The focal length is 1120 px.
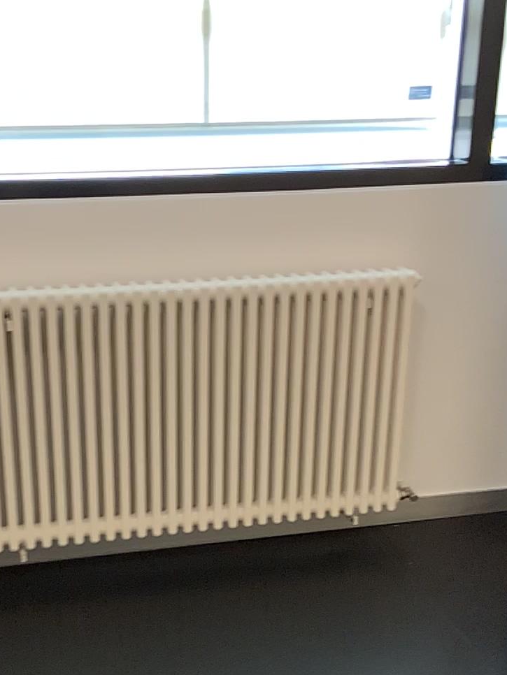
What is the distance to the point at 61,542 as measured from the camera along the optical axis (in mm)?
3162

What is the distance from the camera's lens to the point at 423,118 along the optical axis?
3320 mm

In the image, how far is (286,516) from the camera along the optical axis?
3.35 m

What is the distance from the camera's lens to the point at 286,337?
3172 millimetres

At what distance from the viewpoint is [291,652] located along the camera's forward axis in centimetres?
281

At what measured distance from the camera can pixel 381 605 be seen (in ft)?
10.0

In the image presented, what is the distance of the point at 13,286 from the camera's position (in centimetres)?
295

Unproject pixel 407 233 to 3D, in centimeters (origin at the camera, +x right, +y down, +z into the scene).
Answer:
(44, -30, 331)

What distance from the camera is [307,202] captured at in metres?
3.18

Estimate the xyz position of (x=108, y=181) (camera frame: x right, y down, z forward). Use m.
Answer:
(-0.39, -0.41, 3.01)

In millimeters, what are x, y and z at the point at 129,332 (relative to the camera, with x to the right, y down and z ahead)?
(-337, -12, 3045)

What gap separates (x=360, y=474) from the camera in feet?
11.1

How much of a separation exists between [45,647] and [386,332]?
4.30 feet
